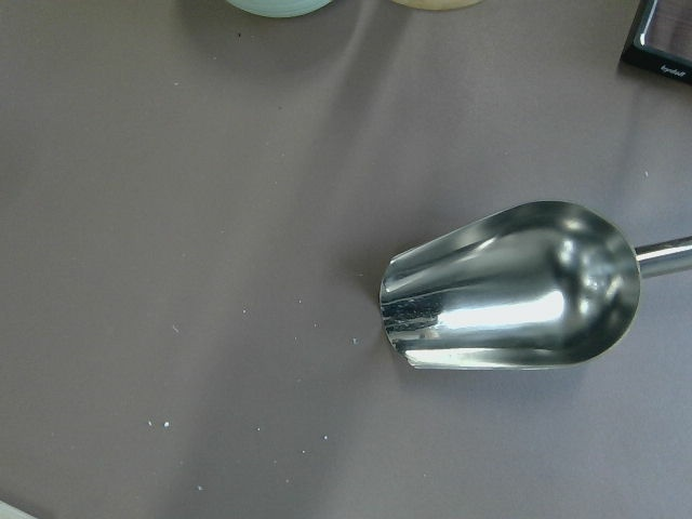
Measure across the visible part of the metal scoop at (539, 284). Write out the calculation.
True size ≈ 14.8 cm
Edge pixels: (382, 284), (639, 284)
Size in pixels = 639 - 382 = 257 px
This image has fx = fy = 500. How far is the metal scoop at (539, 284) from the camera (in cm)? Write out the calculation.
Depth = focal length · true size / size in pixels = 500 · 14.8 / 257 = 28.8 cm
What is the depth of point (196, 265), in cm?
33.8
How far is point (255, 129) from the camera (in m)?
0.35
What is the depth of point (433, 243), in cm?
30.9
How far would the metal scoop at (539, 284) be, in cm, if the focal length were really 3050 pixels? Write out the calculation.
Depth = focal length · true size / size in pixels = 3050 · 14.8 / 257 = 175.6 cm
